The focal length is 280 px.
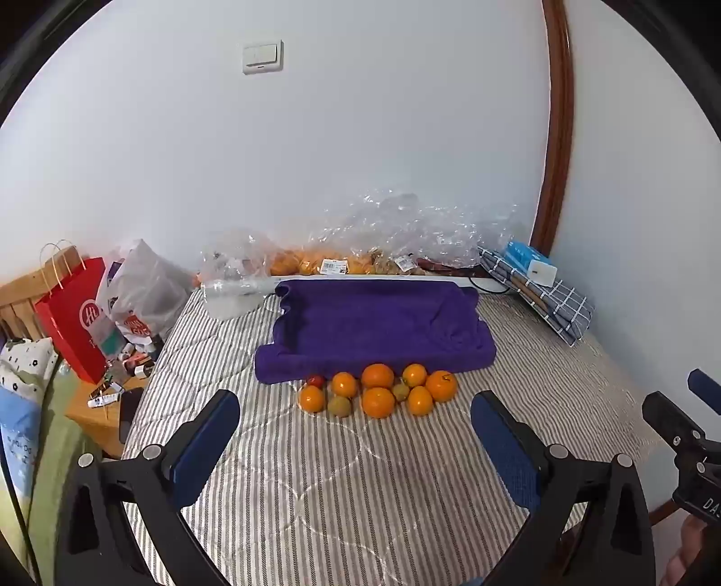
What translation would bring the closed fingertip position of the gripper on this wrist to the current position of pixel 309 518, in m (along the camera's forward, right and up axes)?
(0.090, -0.047, -0.173)

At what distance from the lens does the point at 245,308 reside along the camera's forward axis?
1.466ft

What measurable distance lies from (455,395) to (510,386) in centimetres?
10.0

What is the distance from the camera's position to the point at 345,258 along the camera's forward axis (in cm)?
60.5

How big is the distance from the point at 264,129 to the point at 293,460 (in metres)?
0.624

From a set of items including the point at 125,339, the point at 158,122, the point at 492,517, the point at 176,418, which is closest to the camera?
the point at 492,517

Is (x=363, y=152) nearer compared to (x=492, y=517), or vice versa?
(x=492, y=517)

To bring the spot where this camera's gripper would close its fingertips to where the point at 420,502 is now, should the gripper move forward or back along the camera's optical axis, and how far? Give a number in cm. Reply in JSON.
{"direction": "forward", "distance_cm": 10.7}

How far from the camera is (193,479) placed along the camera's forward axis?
0.214ft

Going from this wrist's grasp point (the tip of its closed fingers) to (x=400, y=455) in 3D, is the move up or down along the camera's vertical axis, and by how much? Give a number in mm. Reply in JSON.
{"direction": "down", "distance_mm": 130}

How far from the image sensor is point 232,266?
0.473 m

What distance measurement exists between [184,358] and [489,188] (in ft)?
2.640

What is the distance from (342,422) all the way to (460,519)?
186 millimetres

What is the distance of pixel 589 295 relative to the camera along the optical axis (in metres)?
0.554

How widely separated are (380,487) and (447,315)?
336 millimetres

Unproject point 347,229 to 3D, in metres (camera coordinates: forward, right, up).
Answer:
(0.634, -0.020, 0.195)

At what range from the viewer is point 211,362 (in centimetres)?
39.1

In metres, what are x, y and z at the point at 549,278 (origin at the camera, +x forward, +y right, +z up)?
(0.553, 0.472, 0.081)

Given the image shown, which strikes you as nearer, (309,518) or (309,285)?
(309,518)

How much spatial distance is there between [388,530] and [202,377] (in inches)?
12.88

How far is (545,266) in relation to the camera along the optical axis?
54.1 centimetres

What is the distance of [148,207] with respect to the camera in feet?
1.727

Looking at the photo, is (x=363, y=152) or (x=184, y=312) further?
(x=363, y=152)

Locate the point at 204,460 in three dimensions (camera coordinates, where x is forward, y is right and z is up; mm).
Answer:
(74, -52, -50)

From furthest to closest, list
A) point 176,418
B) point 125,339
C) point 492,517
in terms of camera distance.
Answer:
point 125,339 > point 176,418 > point 492,517

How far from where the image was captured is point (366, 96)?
0.481 m

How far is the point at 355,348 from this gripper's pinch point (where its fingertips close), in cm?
29.6
